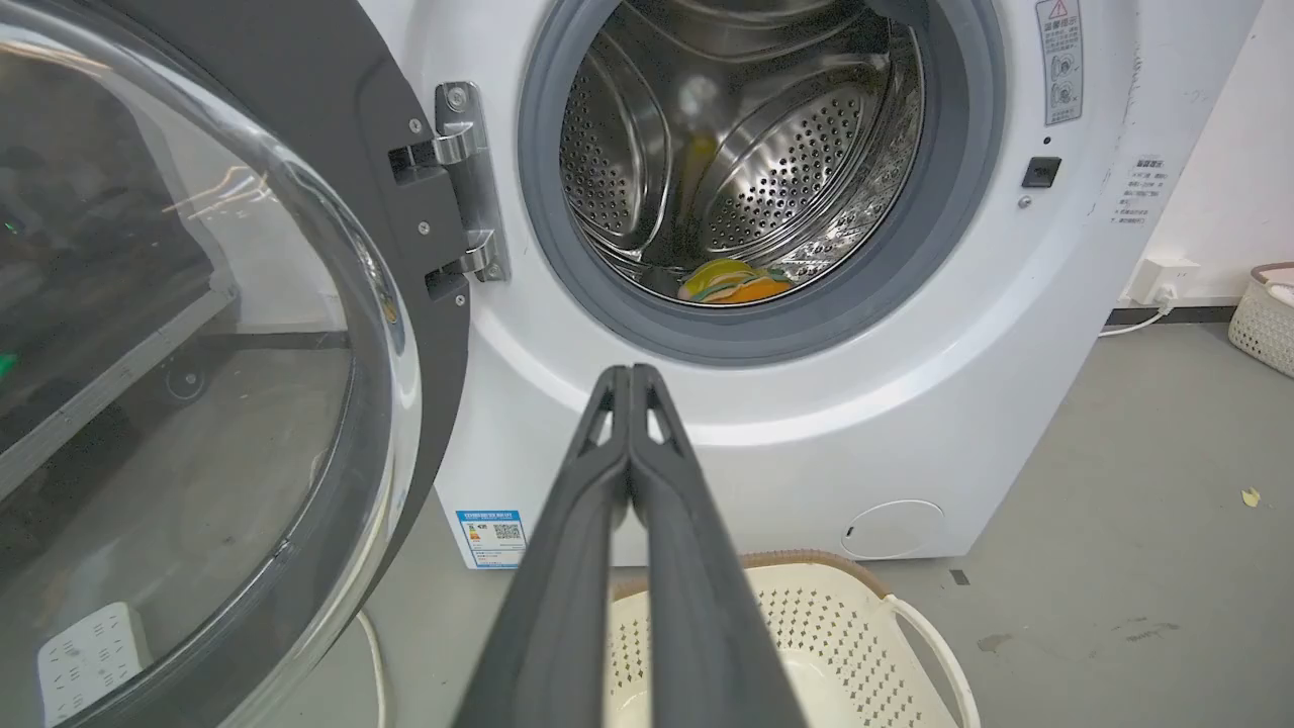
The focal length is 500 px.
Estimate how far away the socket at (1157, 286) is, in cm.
94.2
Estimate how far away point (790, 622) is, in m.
0.499
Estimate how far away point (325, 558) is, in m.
0.254
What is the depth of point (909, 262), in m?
0.390
